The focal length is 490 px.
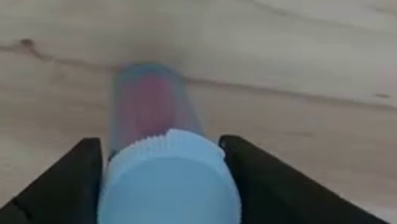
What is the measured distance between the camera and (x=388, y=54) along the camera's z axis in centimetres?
15.1

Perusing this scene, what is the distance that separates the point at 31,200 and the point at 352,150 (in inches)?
4.49

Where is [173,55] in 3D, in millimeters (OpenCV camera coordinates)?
(-7, -16, 141)

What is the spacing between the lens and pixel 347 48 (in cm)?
14.8

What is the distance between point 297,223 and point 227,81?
0.256 ft

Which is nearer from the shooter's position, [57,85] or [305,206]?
[305,206]

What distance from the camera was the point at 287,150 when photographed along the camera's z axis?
15.9cm

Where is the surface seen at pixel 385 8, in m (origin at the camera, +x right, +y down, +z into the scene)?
(0.051, -0.029, 0.145)

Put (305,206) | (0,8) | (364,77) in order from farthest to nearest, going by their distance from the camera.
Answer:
(364,77) > (0,8) > (305,206)

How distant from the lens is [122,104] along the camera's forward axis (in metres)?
0.123

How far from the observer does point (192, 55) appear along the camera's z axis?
0.142m

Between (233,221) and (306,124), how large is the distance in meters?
0.071

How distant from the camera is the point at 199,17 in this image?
13.8 centimetres

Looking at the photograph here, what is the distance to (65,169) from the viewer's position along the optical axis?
0.086 m

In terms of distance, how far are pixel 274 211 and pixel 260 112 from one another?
0.074 metres

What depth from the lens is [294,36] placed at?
0.473ft

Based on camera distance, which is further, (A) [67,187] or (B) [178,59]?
(B) [178,59]
